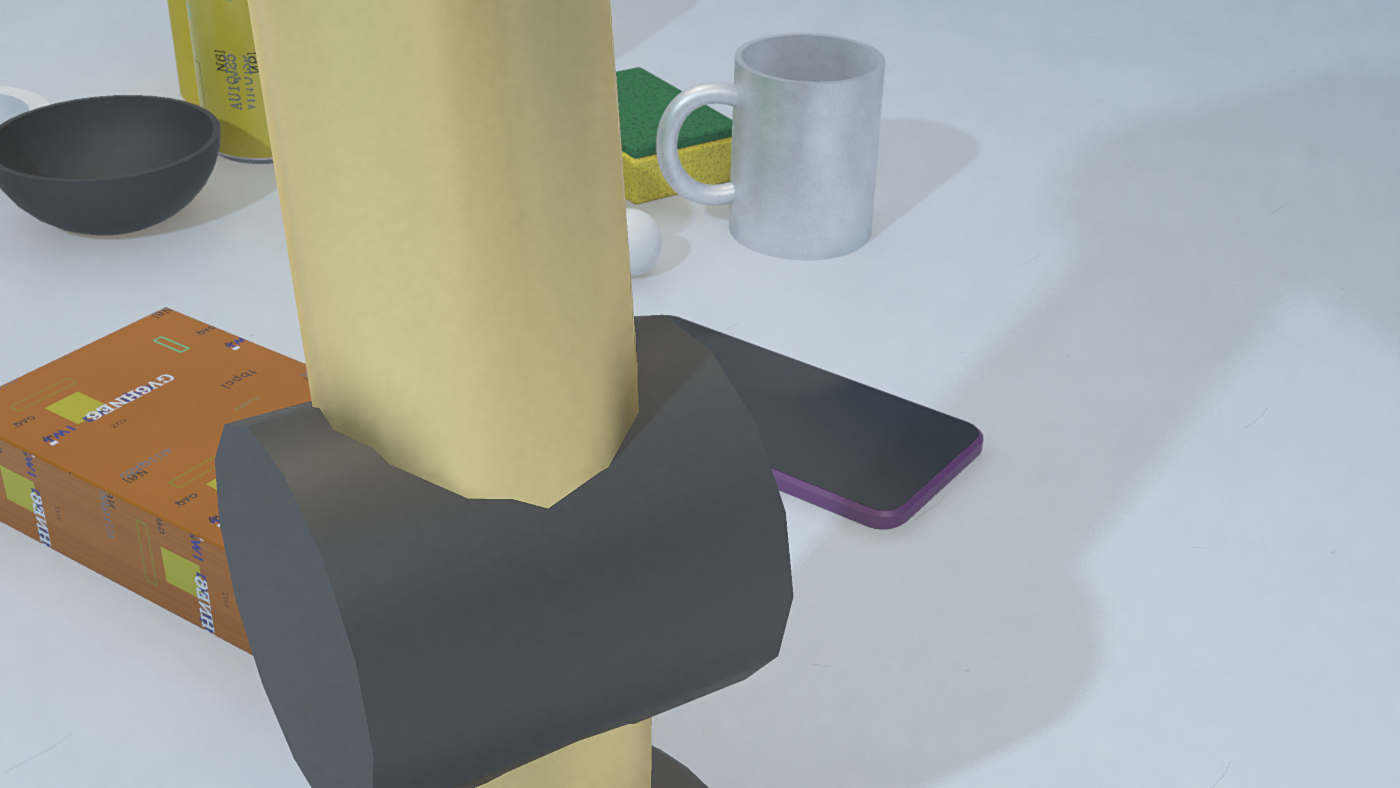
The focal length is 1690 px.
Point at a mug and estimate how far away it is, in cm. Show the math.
Pixel: (791, 144)
Endpoints: (657, 134), (877, 152)
Apparent span = √((877 - 657)² + (152 - 134)²) = 221 px
Actual span ≈ 10.1 cm
Distance from the camera = focal length · actual span / apparent span = 1690 · 10.1 / 221 = 77.2 cm
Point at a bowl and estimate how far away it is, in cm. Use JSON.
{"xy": [108, 151], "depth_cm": 84.1}
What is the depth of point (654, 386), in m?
0.353
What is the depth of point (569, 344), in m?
0.323
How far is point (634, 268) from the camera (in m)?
0.759
